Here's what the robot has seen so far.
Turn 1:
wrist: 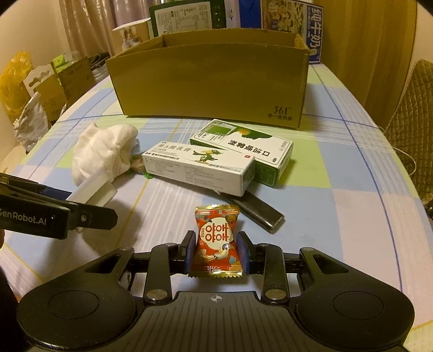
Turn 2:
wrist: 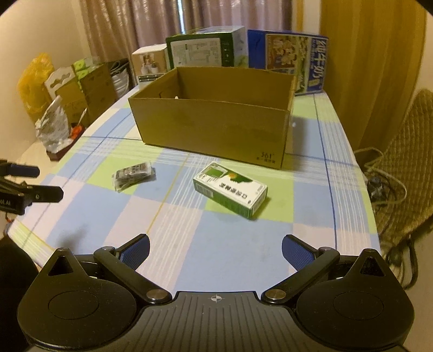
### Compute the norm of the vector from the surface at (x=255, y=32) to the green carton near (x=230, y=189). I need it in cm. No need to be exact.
47

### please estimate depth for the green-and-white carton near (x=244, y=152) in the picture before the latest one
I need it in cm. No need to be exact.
21

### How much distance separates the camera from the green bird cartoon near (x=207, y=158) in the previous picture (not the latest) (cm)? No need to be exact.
20

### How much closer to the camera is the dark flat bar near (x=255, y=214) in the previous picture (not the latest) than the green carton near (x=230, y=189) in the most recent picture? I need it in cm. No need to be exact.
13

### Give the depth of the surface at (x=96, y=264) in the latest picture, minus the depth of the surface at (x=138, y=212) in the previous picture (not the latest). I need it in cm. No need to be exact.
-14

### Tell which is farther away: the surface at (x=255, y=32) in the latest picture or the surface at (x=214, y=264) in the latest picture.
surface at (x=255, y=32) in the latest picture

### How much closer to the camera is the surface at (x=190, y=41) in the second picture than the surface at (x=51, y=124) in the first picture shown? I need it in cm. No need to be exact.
44

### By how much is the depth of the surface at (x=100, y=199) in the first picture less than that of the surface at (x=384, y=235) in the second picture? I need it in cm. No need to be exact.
41

